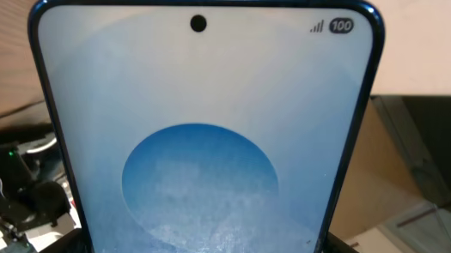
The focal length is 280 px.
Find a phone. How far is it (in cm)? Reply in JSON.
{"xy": [207, 88], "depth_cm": 6.6}
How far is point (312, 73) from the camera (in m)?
0.06
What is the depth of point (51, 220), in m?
0.44
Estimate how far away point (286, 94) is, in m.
0.07
